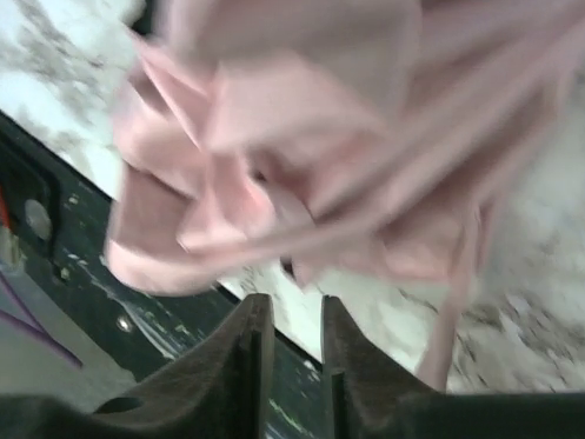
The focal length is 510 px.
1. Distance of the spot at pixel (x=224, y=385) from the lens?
About 8.1 cm from the camera.
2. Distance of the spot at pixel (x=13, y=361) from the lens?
About 51.8 cm from the camera.
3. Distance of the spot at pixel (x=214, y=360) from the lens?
About 9.2 cm from the camera.
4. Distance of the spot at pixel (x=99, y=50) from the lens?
About 28.0 cm from the camera.
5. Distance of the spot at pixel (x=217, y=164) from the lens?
About 13.1 cm from the camera.
